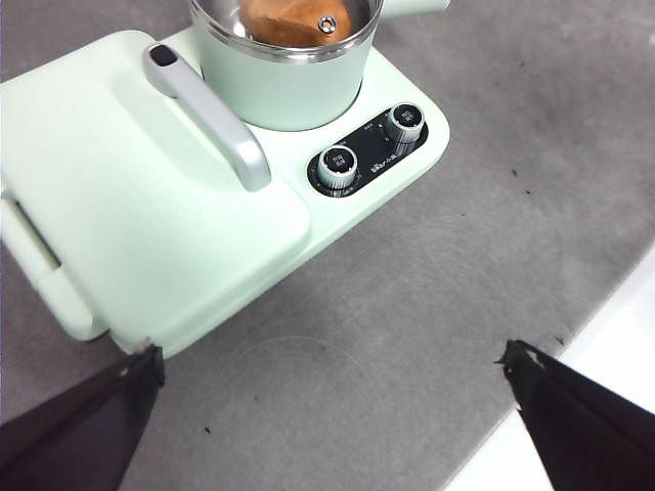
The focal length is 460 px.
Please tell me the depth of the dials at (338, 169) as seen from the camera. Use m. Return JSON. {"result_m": 0.395}
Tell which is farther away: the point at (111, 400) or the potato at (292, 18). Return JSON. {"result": "potato at (292, 18)"}
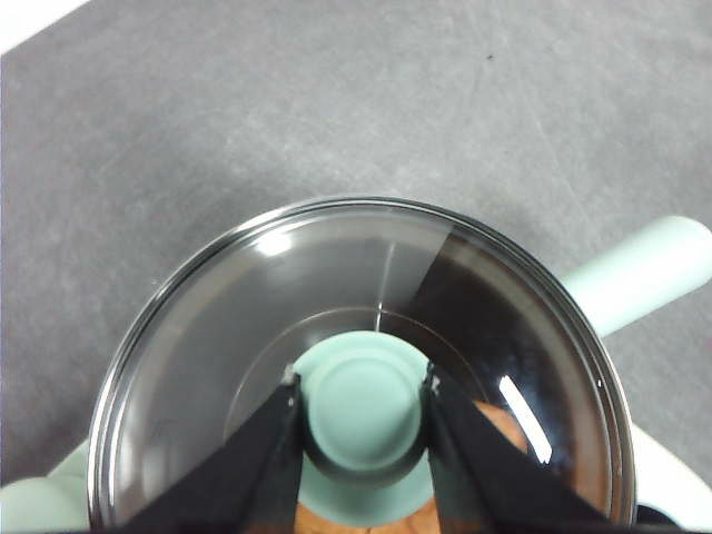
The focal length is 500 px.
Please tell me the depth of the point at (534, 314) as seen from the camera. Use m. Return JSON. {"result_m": 0.173}
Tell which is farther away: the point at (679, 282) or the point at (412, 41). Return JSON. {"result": "point at (412, 41)"}
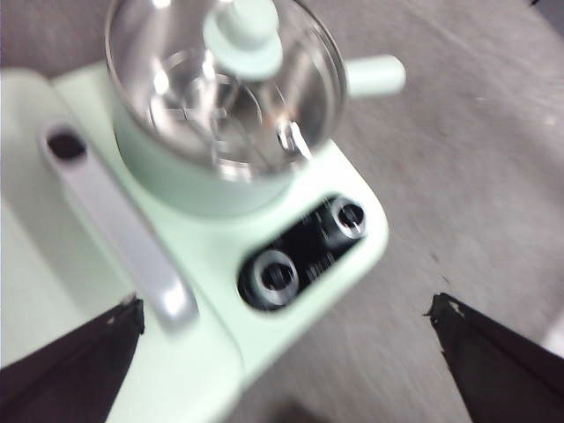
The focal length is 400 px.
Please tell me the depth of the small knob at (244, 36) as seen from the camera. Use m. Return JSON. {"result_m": 0.230}
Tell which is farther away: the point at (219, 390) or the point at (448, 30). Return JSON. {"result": "point at (448, 30)"}
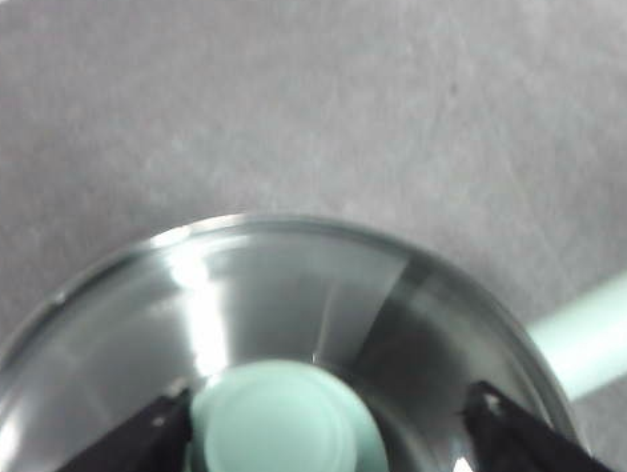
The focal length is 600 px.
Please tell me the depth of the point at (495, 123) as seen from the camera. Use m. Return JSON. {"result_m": 0.407}
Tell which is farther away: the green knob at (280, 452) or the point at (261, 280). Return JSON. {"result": "point at (261, 280)"}
